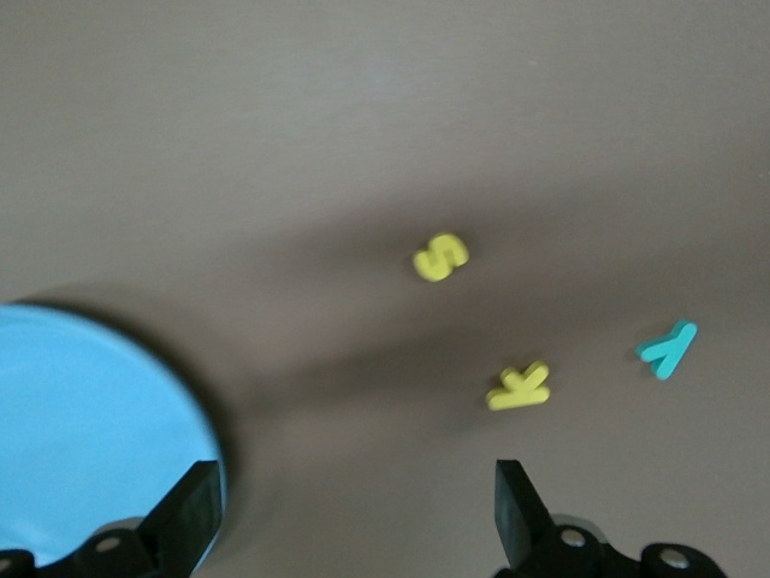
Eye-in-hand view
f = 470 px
| lateral correction for the blue plate near <102, 428> | 14.9 centimetres to the left |
